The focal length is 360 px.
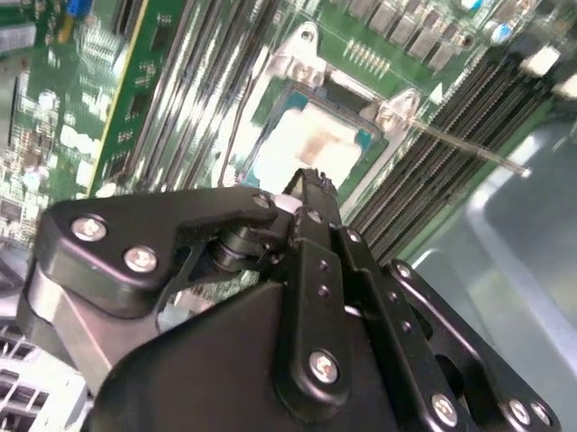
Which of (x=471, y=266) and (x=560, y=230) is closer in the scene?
(x=560, y=230)

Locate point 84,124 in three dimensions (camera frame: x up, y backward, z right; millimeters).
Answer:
(44, -175, -100)

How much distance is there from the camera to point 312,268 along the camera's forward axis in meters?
0.088

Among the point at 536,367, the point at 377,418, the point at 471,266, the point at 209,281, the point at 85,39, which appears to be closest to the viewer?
the point at 377,418

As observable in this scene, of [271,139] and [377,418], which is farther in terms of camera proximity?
[271,139]

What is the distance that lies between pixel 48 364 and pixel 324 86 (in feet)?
0.822

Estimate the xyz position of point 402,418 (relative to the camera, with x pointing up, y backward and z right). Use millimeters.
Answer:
(-39, -67, 22)

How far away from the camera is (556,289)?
0.455 ft

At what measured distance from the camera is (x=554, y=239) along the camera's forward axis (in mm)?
148

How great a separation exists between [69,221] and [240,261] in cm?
5.0

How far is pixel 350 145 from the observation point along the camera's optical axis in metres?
0.173

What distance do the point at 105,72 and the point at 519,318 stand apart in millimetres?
208

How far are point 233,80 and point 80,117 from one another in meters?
0.078

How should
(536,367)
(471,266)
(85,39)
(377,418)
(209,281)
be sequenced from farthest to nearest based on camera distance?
1. (471,266)
2. (85,39)
3. (536,367)
4. (209,281)
5. (377,418)

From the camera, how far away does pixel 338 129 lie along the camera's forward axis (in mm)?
168

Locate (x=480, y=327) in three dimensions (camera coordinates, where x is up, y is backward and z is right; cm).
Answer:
(-5.1, -15.9, 8.7)

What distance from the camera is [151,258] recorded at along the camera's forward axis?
7.0 cm

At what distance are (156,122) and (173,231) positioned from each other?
109 mm

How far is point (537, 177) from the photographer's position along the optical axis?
167mm

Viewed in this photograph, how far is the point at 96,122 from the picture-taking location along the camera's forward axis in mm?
174

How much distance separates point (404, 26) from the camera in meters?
0.144

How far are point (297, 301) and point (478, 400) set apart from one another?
0.053 metres
